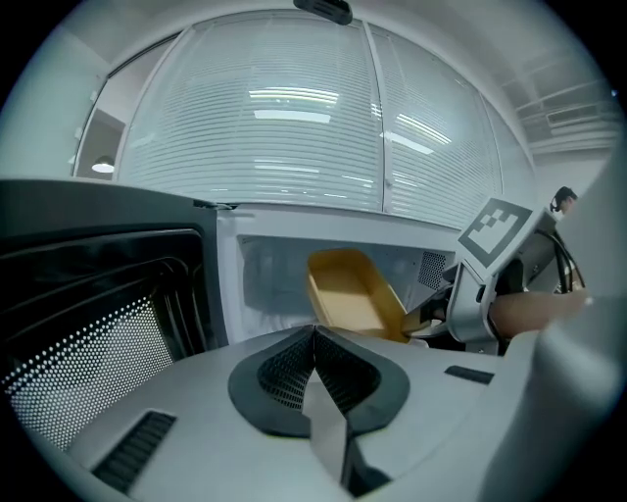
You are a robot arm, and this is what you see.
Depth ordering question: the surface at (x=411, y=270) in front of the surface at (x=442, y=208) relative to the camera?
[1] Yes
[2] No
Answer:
[1] Yes
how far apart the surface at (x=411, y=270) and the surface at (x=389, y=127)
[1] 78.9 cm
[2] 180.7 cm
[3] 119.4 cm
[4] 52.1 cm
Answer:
[4] 52.1 cm
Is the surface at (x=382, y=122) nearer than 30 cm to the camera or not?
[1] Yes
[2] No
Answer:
[2] No
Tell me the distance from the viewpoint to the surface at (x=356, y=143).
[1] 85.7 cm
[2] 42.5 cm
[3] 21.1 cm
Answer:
[2] 42.5 cm
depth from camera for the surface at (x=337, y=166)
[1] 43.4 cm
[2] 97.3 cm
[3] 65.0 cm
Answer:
[1] 43.4 cm
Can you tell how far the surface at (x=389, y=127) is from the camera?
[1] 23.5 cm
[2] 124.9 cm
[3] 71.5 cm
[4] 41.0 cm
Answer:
[4] 41.0 cm
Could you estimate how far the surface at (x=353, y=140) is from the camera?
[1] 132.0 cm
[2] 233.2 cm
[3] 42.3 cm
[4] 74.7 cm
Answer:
[3] 42.3 cm
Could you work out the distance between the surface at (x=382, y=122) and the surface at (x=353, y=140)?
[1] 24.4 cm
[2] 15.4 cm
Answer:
[2] 15.4 cm
